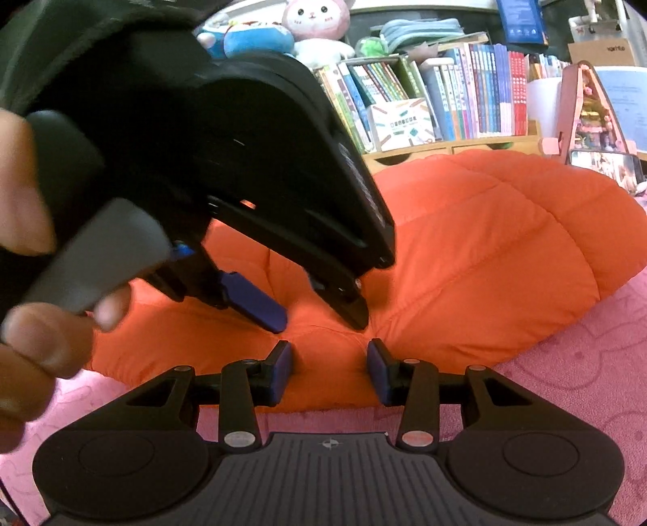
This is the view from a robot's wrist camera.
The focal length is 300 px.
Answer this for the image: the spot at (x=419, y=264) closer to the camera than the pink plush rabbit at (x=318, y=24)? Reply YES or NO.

YES

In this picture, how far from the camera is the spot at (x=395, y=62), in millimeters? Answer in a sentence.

From where the picture was taken, the spot at (x=395, y=62) is about 517 millimeters away.

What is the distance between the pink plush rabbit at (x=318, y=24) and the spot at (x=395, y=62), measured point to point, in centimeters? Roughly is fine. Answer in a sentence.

The estimated distance from the spot at (x=395, y=62) to the pink plush rabbit at (x=318, y=24) is 19 centimeters.

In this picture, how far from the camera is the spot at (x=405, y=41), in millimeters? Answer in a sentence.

The distance from the camera to the spot at (x=405, y=41) is 499 millimeters.

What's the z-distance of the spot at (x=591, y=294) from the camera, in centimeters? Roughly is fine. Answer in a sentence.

The camera sees the spot at (x=591, y=294) at a depth of 11 centimeters.

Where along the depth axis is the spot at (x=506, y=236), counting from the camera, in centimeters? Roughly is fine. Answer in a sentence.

The distance between the lens and the spot at (x=506, y=236) is 14 centimeters.

